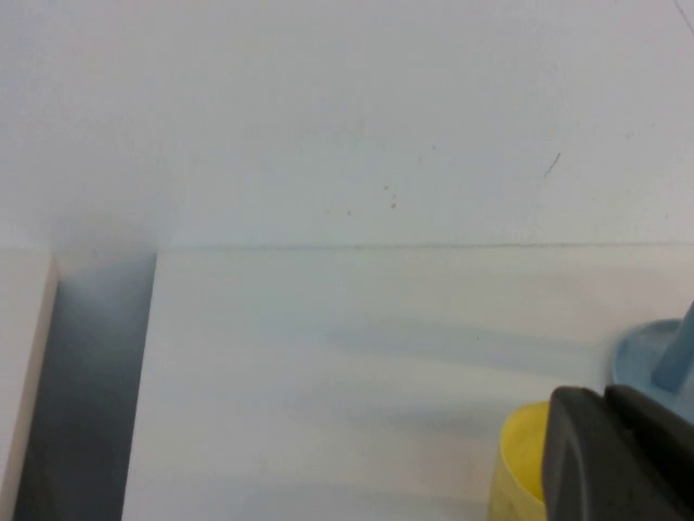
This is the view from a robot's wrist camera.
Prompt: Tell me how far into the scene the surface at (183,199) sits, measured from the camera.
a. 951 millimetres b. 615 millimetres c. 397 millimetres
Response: b. 615 millimetres

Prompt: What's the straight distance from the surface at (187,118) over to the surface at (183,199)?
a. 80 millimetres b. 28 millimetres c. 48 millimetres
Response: a. 80 millimetres

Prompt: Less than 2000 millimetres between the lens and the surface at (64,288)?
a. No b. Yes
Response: b. Yes

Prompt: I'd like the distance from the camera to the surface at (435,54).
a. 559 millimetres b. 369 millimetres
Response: a. 559 millimetres

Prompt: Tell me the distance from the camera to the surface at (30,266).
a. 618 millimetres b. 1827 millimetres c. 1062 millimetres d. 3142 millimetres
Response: a. 618 millimetres

